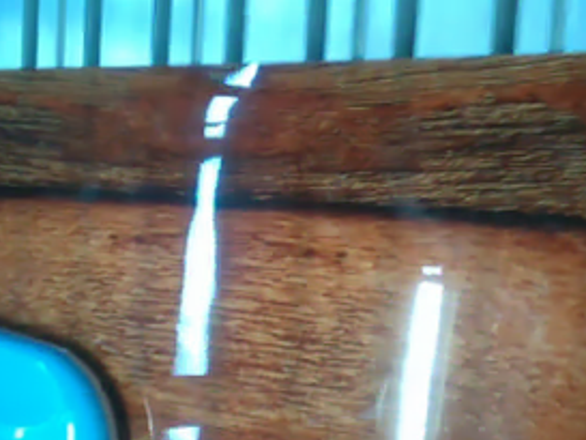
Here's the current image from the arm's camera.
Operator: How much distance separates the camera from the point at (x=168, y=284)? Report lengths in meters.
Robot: I'd say 0.435 m.
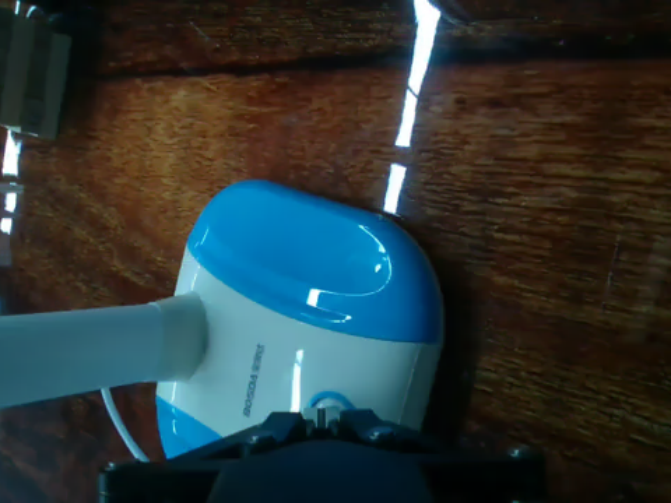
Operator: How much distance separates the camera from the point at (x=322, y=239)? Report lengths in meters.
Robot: I'd say 0.278 m.
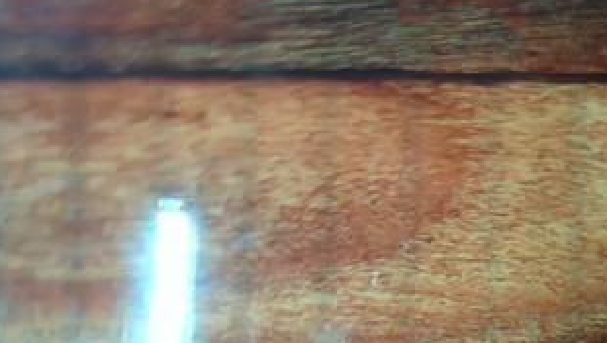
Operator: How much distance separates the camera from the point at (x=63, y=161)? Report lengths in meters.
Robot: I'd say 0.441 m.
